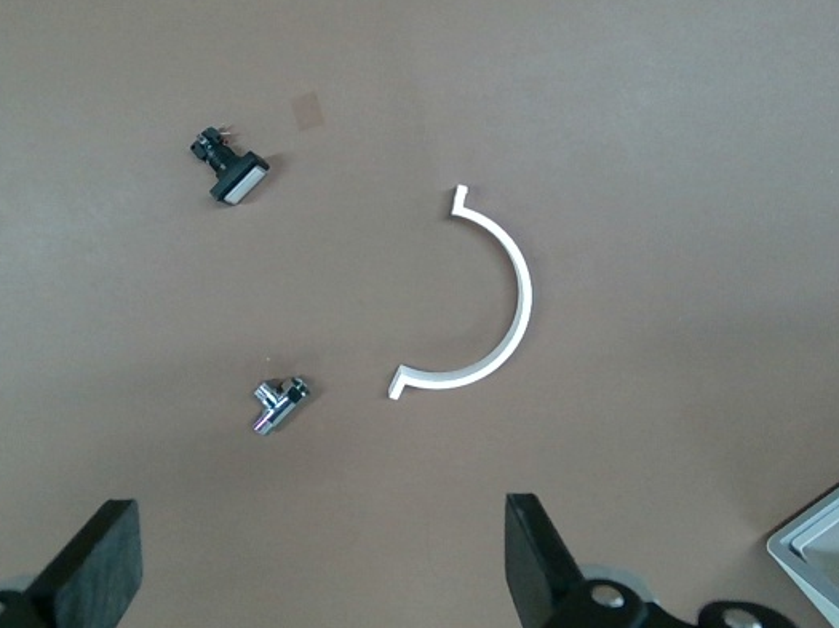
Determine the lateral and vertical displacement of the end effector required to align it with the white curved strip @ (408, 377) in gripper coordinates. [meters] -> You'd move 0.048 meters to the right and 0.060 meters down.
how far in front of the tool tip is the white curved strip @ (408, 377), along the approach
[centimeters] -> 37.8 centimeters from the fingertips.
